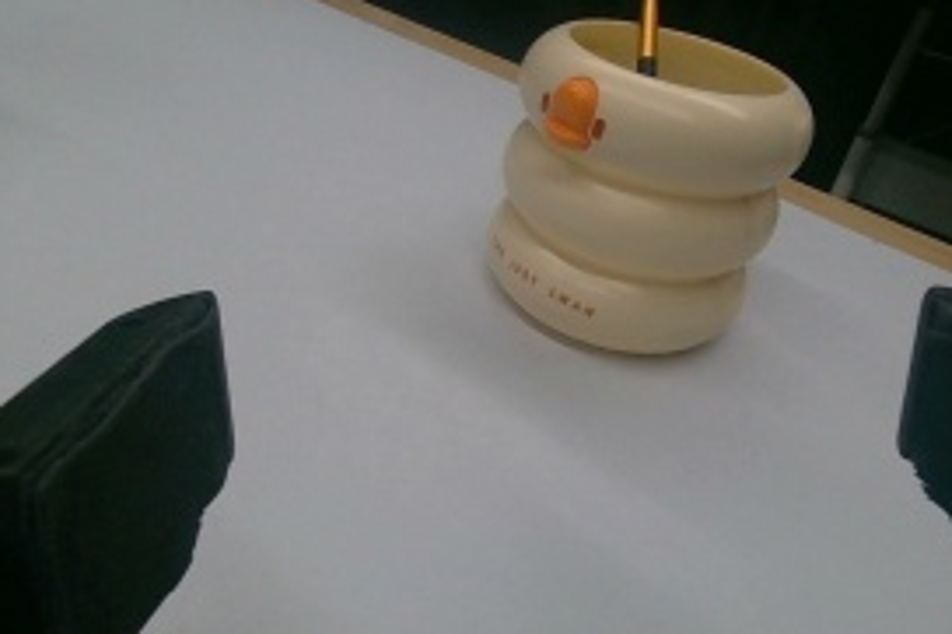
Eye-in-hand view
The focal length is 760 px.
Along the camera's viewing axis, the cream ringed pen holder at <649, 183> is 24 centimeters out.
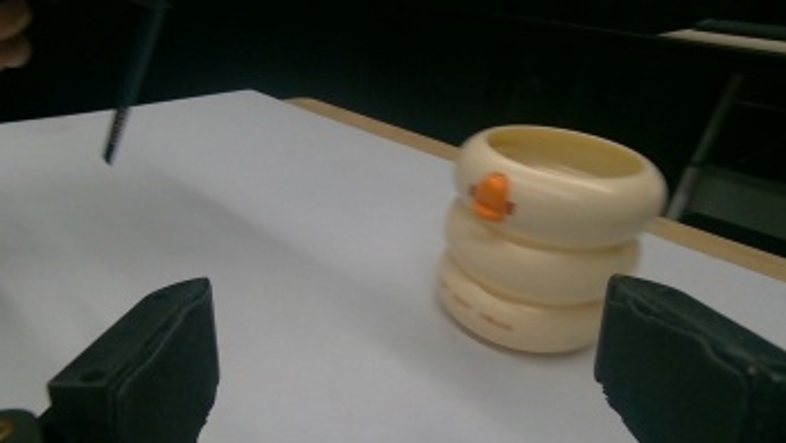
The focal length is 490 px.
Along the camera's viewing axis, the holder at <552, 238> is 22 centimeters out.
